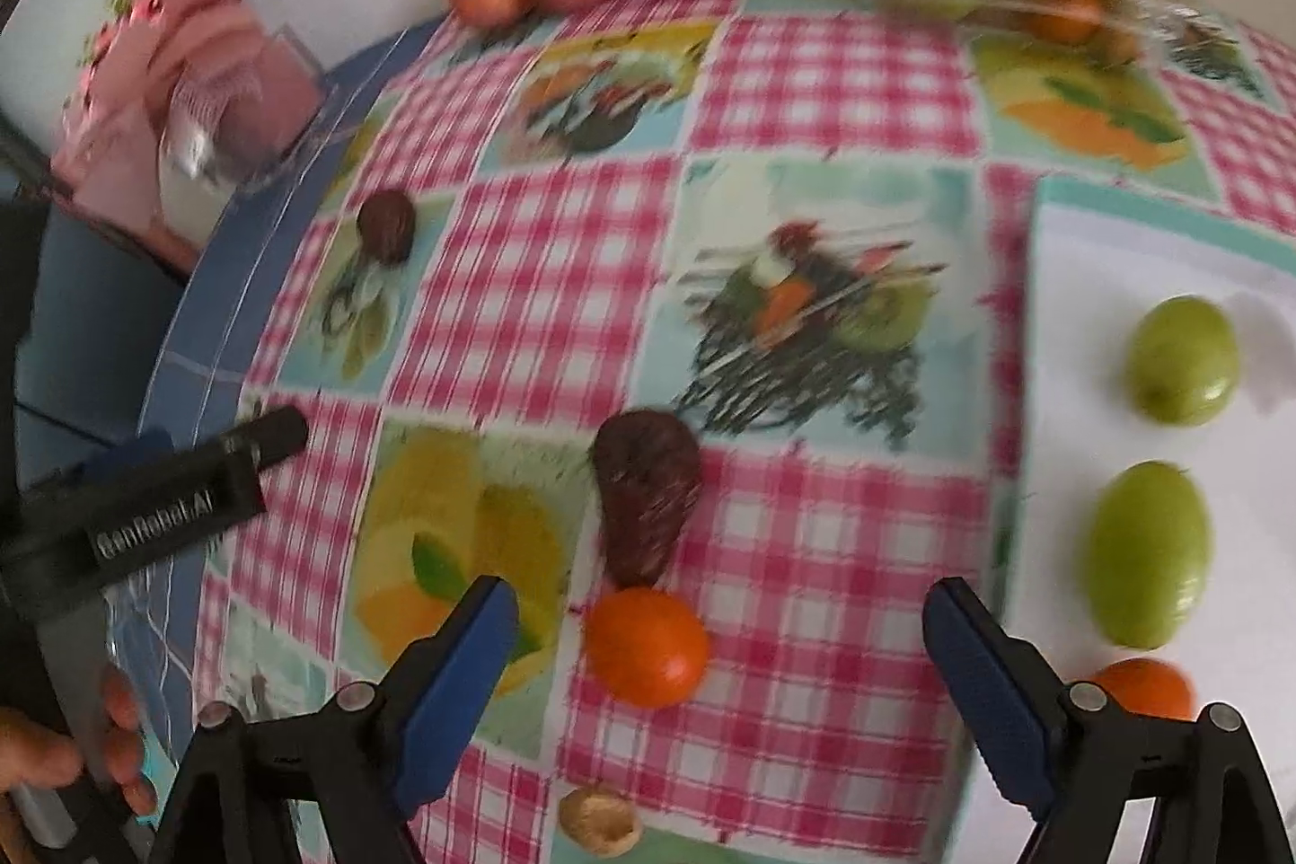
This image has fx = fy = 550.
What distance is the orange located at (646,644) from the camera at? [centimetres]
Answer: 13.2 cm
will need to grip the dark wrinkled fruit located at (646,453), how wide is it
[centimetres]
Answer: 2.8 cm
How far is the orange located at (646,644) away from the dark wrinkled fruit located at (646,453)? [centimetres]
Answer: 5.1 cm
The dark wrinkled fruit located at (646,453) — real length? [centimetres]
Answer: 4.8 cm
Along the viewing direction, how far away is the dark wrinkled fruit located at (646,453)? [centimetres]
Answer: 14.8 cm
